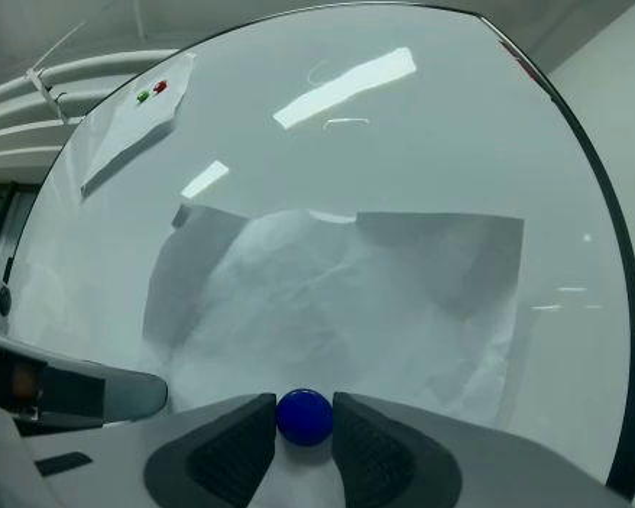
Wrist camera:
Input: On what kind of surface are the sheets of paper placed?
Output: A glossy white board
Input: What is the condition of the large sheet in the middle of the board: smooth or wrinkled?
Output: Wrinkled
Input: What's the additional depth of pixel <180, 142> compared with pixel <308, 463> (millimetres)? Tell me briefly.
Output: By about 120 millimeters.
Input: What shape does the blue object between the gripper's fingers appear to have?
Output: The blue object appears round.
